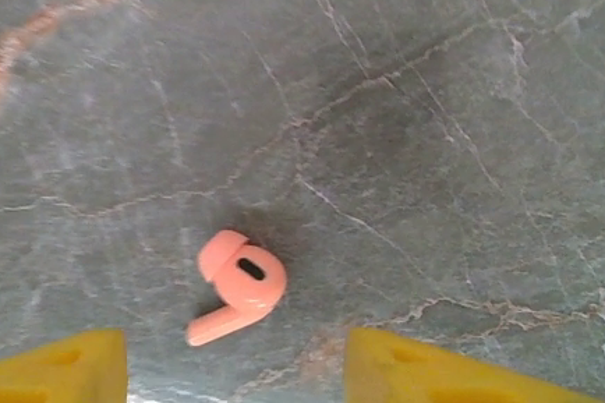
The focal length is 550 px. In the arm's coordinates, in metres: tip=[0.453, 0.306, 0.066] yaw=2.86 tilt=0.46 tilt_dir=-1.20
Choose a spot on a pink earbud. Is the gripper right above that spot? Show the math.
Pink earbud: pixel (247, 276)
Going straight down, the gripper lands at: (272, 292)
Gap right in the image ≈ -0.005 m
Gap up in the image ≈ 0.004 m
Image right, in the arm's axes = (cos(yaw), sin(yaw)) = (cos(2.86), sin(2.86)) = (-0.961, 0.278)
Image up, in the arm's axes = (-sin(yaw), cos(yaw)) = (-0.278, -0.961)
Move = gap right × image right + gap up × image up = -0.005 × (-0.961, 0.278) + 0.004 × (-0.278, -0.961) = (0.004, -0.005) m
Target = tip + move = (0.453, 0.306) + (0.004, -0.005) = (0.457, 0.301) m
Distance to move = √(0.004² + (-0.005)²) = 0.006 m
Lined up (within 0.02 m)? 0.006 < 0.02, so yes
